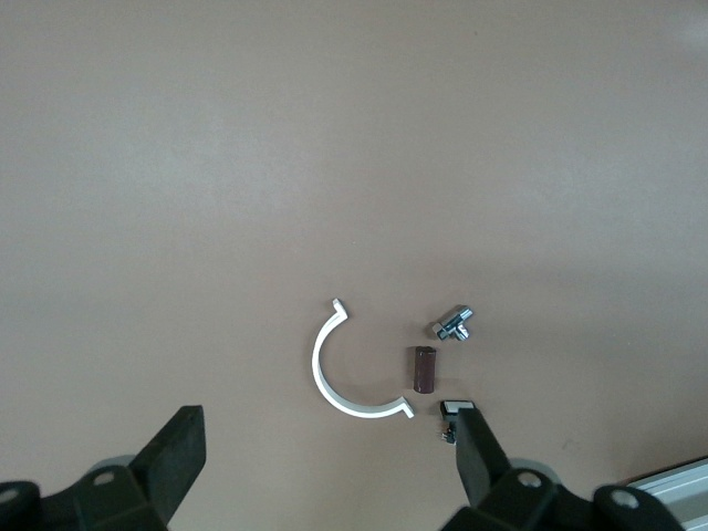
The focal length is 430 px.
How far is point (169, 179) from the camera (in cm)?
58.2
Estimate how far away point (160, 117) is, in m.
0.57
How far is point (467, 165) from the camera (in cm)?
58.5
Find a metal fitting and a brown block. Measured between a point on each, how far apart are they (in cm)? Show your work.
Metal fitting: at (453, 323), depth ≈ 59.4 cm
Brown block: at (423, 371), depth ≈ 59.8 cm
Difference in the image plane ≈ 7.8 cm
Depth difference = 59.8 − 59.4 = 0.4 cm
Total distance = √(difference in the image plane² + depth difference²) = √(7.8² + 0.4²) = 7.8 cm
